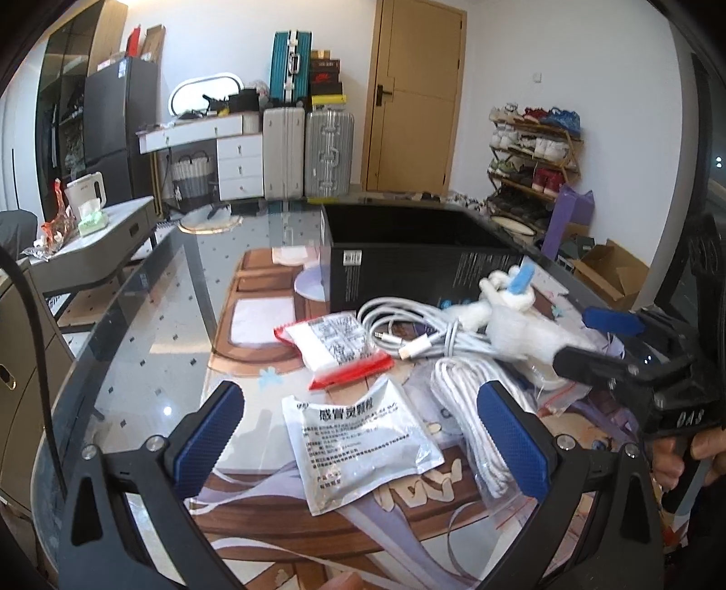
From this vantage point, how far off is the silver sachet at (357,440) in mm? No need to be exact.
141 millimeters.
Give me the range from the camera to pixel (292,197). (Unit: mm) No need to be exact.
1923 millimeters.
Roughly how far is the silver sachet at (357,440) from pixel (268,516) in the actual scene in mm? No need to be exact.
66 millimeters.
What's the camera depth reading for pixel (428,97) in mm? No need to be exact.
2029 millimeters.
